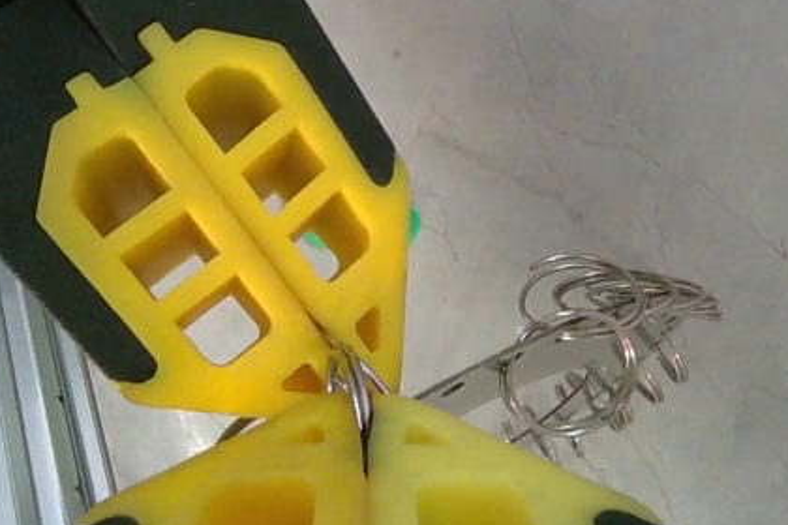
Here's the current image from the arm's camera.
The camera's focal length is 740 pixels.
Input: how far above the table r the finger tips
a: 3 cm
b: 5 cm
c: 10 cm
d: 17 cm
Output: d: 17 cm
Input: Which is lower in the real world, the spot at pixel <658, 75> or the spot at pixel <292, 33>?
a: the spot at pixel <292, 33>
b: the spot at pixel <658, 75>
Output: b: the spot at pixel <658, 75>
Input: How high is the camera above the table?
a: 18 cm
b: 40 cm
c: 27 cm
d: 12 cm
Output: c: 27 cm
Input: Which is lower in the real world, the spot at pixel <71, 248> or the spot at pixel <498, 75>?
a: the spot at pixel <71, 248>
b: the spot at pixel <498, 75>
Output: b: the spot at pixel <498, 75>
